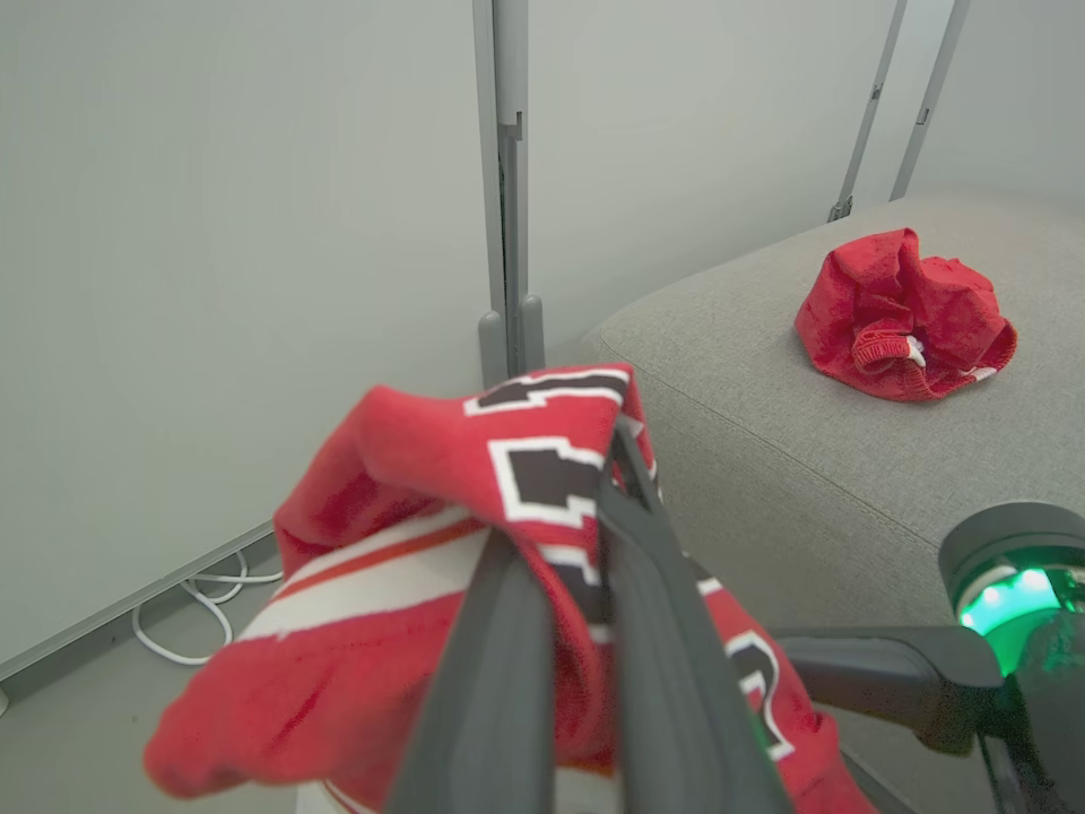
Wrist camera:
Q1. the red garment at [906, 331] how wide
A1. 4.8 inches

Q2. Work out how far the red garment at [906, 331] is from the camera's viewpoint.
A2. 17.4 inches

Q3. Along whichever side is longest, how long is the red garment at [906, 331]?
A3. 6.9 inches

